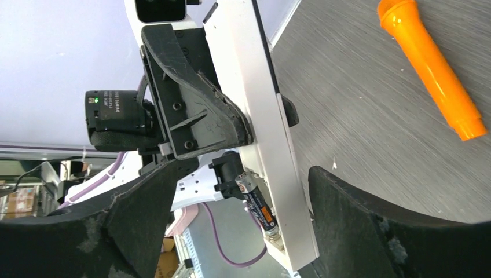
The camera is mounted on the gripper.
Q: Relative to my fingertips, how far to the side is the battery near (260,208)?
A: 1.1cm right
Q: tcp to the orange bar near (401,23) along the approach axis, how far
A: ~26.5cm
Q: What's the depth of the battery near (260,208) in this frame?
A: ~14.6cm
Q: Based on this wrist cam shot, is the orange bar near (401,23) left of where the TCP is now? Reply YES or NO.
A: NO
